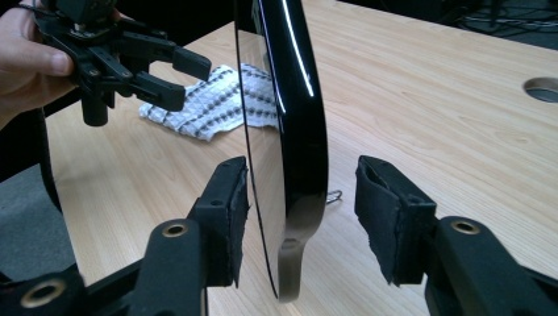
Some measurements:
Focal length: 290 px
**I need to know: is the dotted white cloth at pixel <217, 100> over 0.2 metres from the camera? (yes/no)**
yes

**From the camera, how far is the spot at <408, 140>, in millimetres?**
318 millimetres

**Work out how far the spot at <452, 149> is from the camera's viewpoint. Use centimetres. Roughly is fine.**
30 centimetres

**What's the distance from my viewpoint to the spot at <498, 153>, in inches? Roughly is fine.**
11 inches

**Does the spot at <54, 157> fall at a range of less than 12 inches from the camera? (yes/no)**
no

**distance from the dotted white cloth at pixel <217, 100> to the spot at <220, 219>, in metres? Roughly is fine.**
0.35 metres

